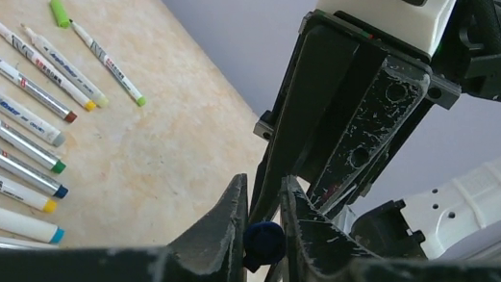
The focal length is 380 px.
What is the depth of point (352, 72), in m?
0.165
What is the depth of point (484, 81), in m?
0.244
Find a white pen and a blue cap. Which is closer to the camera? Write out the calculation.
White pen: pixel (41, 43), depth ≈ 37.7 cm
Blue cap: pixel (59, 235), depth ≈ 26.5 cm
Depths: 26.5 < 37.7
Answer: blue cap
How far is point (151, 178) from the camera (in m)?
0.391
